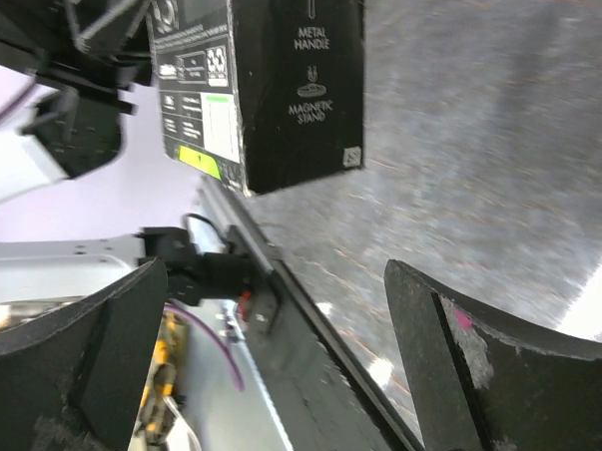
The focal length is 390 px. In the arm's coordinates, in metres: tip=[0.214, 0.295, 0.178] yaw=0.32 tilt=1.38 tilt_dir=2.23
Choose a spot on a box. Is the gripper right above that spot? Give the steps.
Box: pixel (259, 55)
Spot straight below the gripper: (517, 292)
Error right in the image ≈ 0.039 m (measured in the arm's xy plane; from this camera angle, the point appears left of the landing spot)
Error up in the image ≈ 0.060 m
Image right, in the arm's axes = (cos(yaw), sin(yaw)) = (cos(0.32), sin(0.32)) = (0.949, 0.315)
Image up, in the arm's axes = (-sin(yaw), cos(yaw)) = (-0.315, 0.949)
Move = error right * image right + error up * image up = 0.039 * (0.949, 0.315) + 0.060 * (-0.315, 0.949) = (0.018, 0.069) m
Target = tip + move = (0.214, 0.295) + (0.018, 0.069) = (0.232, 0.364) m
Distance to move = sqrt(0.018^2 + 0.069^2) = 0.071 m
Lined up (within 0.02 m)? 0.071 >= 0.02, so no
